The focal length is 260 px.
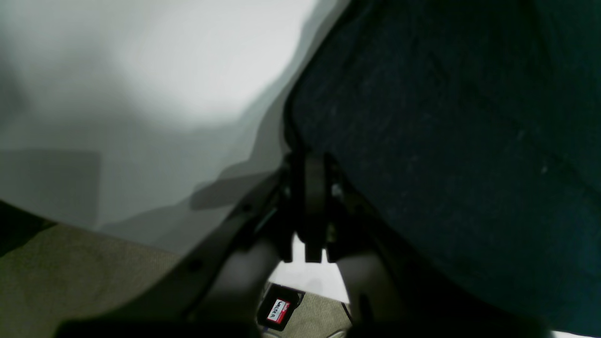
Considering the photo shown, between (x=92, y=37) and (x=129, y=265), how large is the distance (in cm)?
87.1

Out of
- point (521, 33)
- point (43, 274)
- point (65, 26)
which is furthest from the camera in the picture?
point (43, 274)

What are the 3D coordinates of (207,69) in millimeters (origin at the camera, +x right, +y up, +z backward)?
(-43, 45, -111)

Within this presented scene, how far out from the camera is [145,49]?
0.105 meters

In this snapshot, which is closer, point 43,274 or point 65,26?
point 65,26

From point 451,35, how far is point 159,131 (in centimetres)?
15.4

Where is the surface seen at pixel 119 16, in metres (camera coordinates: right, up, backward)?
(-0.075, 0.063, -0.101)

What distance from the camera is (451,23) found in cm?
13.6

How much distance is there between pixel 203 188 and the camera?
0.117m

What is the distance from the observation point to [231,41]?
112 mm

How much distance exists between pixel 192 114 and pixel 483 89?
0.152m

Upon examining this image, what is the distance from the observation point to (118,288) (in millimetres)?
770

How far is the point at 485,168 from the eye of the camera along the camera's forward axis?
151 mm

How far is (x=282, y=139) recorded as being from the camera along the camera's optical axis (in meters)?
0.120

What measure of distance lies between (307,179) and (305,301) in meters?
0.985

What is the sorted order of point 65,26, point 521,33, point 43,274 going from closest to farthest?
point 65,26 < point 521,33 < point 43,274

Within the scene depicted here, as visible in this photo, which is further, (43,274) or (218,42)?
(43,274)

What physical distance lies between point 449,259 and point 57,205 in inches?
7.93

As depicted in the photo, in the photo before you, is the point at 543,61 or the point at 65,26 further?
the point at 543,61

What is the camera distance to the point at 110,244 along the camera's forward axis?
753 mm

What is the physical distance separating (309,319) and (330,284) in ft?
3.166

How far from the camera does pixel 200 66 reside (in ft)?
0.362

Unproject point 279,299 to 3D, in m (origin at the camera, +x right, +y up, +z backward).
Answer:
(-0.082, -0.404, -0.803)
